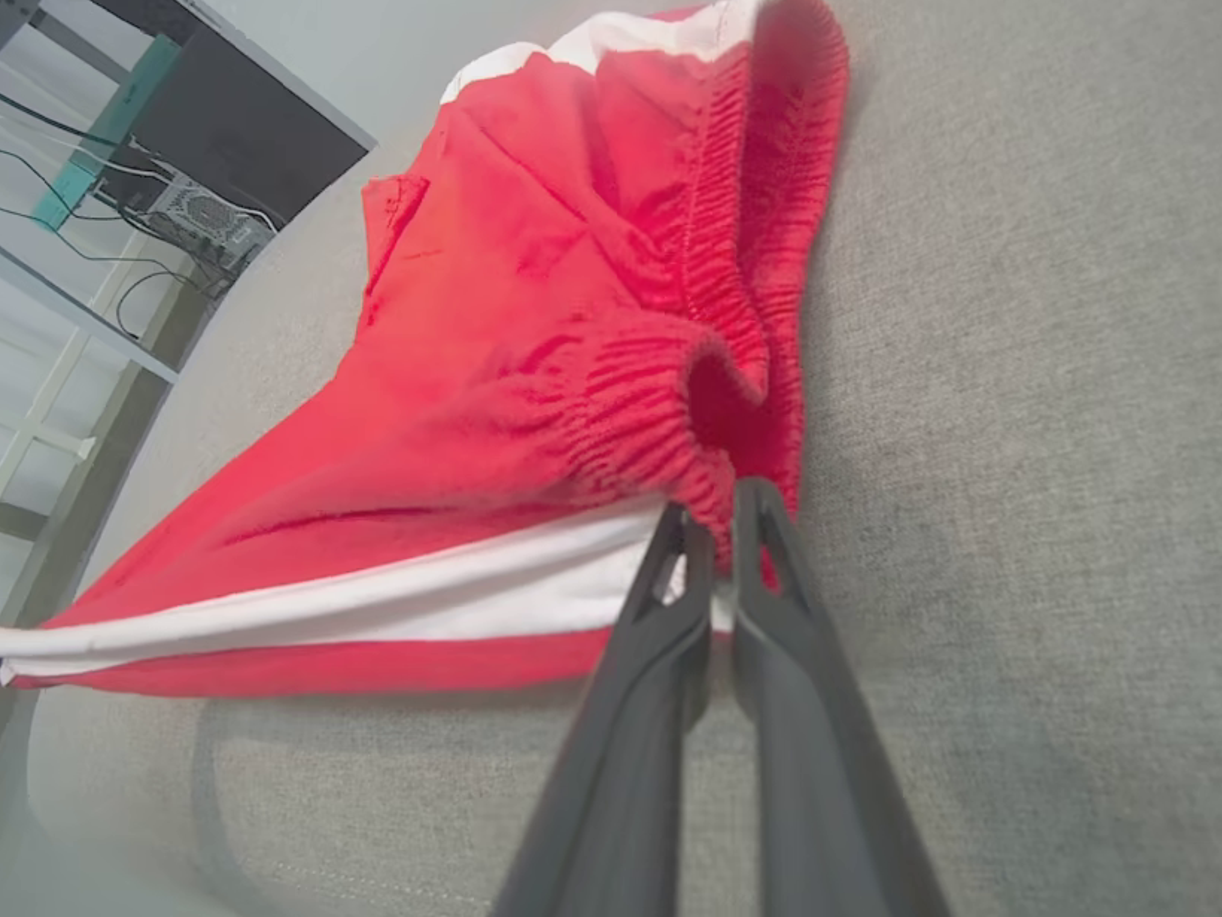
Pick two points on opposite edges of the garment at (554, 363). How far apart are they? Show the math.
Real span: about 24.3 cm
Edge pixels: (254, 695), (844, 44)
Apparent span = sqrt((844 - 254)^2 + (695 - 44)^2) = 879 px
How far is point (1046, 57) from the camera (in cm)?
17.3
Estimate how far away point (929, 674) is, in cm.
14.6
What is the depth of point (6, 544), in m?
1.868
